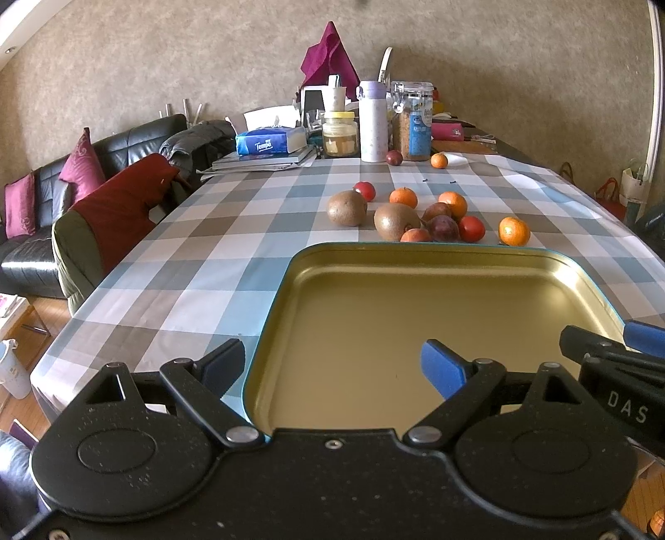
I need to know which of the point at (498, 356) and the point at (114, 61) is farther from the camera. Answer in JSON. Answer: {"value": "point at (114, 61)"}
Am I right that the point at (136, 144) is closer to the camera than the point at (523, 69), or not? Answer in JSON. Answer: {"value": false}
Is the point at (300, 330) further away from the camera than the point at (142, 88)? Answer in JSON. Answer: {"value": false}
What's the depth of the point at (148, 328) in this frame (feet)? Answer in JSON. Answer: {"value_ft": 0.9}
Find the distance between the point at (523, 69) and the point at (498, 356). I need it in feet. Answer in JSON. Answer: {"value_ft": 6.6}
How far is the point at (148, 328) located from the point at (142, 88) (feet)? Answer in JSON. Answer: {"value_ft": 7.2}
